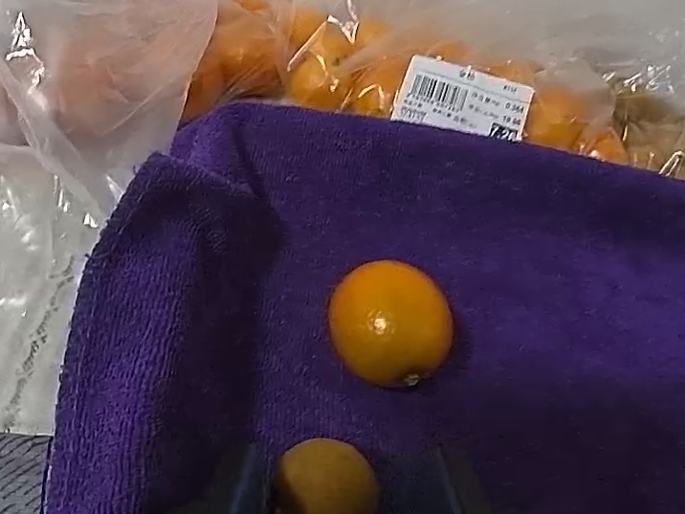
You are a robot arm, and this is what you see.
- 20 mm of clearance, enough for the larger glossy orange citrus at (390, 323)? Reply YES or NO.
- NO.
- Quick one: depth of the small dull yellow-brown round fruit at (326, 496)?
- About 117 mm from the camera.
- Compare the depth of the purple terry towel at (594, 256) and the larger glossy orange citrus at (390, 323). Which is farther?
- The purple terry towel is the more distant one.
